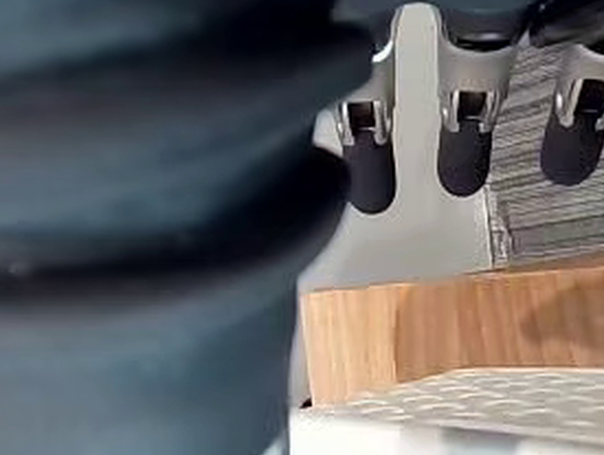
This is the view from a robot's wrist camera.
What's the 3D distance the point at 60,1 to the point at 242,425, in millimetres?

43

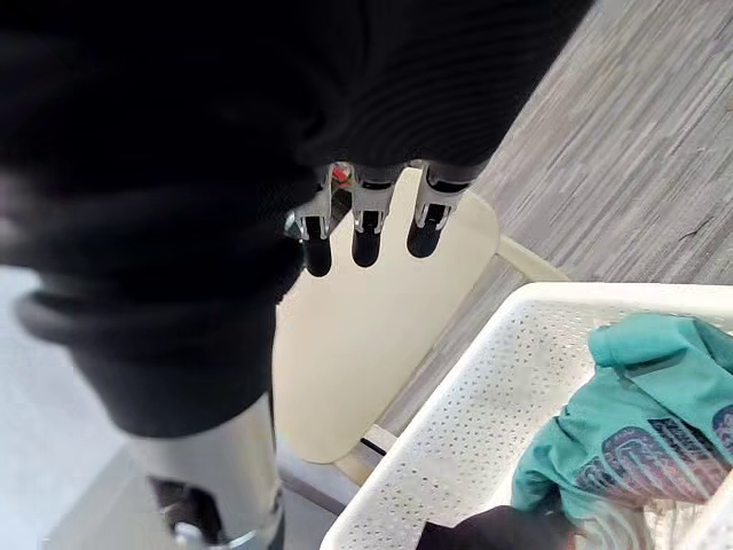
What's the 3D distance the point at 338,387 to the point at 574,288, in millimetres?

285

